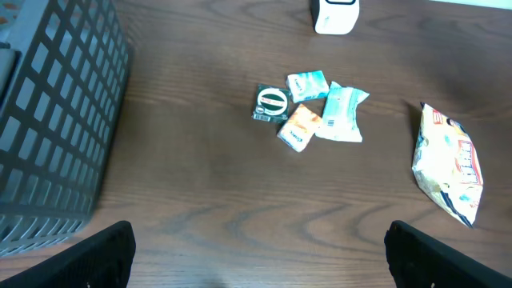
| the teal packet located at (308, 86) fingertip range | 17 in |
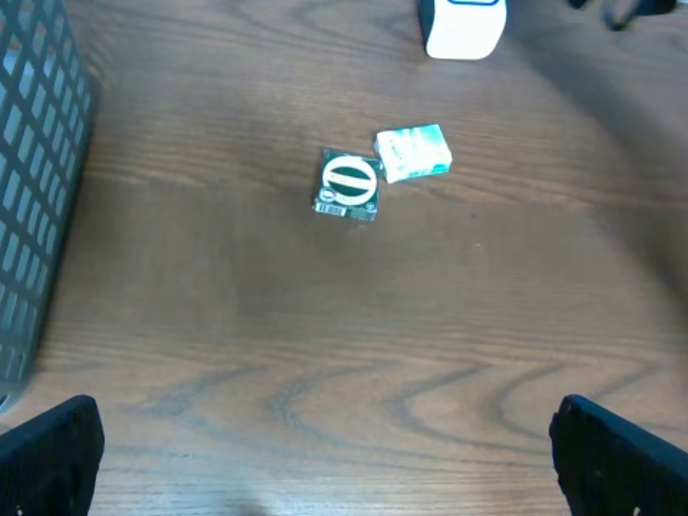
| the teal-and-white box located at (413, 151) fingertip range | 17 in |
